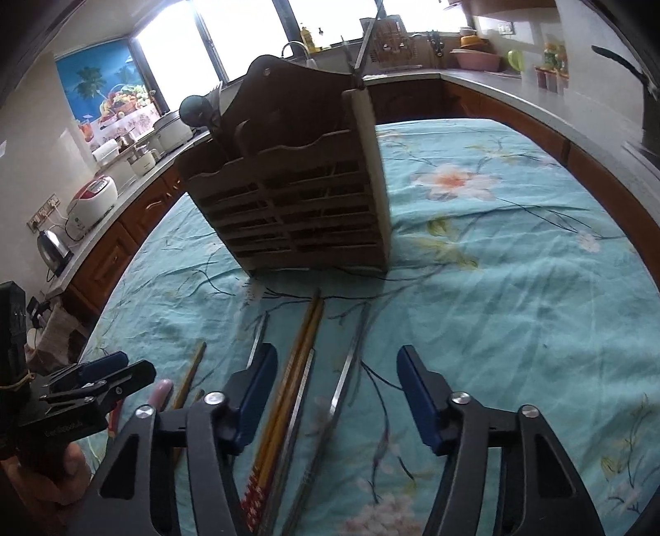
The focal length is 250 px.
Question: Is point x=154, y=235 located more distant from the camera compared to point x=308, y=380? Yes or no?
Answer: yes

Question: Would point x=527, y=210 be farther from the viewpoint than point x=338, y=497? Yes or no?
Answer: yes

Question: How far back from the lens is point x=418, y=449? Report lengths in m.
Answer: 0.103 metres

Question: Need depth of point x=318, y=349 from the camera. Report lengths in m.
Answer: 0.160 metres

Question: What distance separates point x=154, y=235 from point x=309, y=78? Report lengths in m.
Answer: 0.432 metres

Question: What depth would a depth sensor at the camera report for point x=309, y=78? Report lengths in m.
Answer: 0.134 metres

